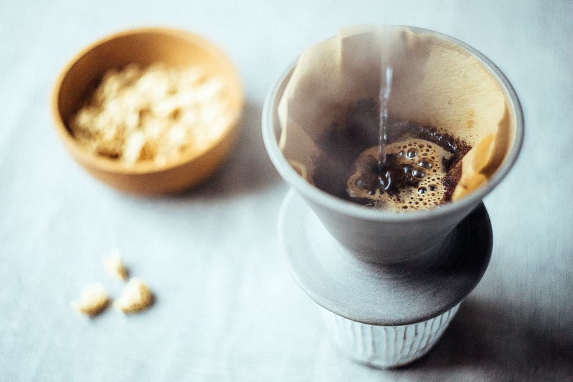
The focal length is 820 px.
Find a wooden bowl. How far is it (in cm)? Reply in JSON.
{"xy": [144, 56], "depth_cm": 55.8}
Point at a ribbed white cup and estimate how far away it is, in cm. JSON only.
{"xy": [386, 338], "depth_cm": 42.6}
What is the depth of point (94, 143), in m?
0.511
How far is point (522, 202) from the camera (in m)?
0.508
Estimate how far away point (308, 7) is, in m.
0.615
